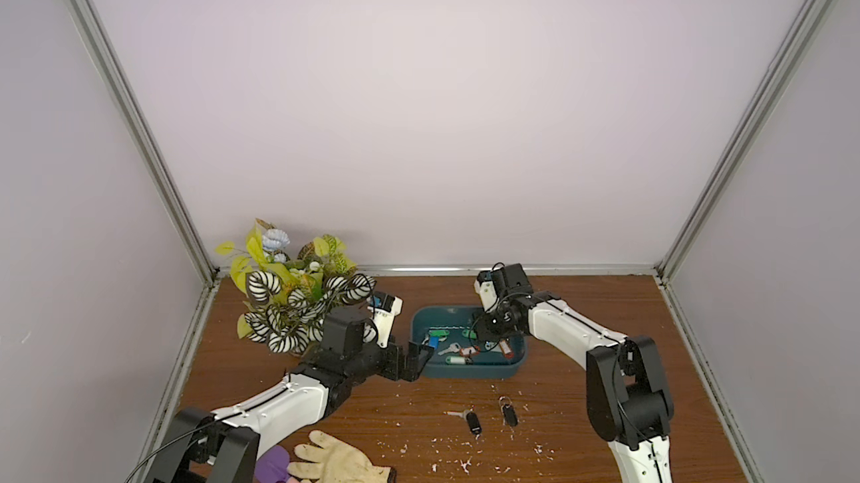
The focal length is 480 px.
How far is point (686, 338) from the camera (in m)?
1.15
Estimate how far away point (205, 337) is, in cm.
112.8
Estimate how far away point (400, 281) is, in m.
1.24
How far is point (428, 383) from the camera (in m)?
1.03
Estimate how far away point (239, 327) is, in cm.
88.0
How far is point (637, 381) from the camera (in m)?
0.68
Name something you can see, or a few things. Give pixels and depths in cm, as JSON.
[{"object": "beige work glove", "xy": [328, 468], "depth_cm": 90.0}, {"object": "artificial potted plant", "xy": [296, 299], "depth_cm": 87.6}]
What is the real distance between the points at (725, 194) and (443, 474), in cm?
85.5
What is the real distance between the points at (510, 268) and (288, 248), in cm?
45.1
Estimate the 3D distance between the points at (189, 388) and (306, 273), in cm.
37.3
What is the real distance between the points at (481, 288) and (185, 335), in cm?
73.1
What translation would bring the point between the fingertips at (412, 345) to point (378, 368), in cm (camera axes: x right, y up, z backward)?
-5.9, -3.2, 10.3
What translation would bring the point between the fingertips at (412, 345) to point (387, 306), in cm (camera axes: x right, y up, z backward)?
-4.3, 7.2, 10.0
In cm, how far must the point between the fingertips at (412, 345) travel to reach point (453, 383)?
17.4
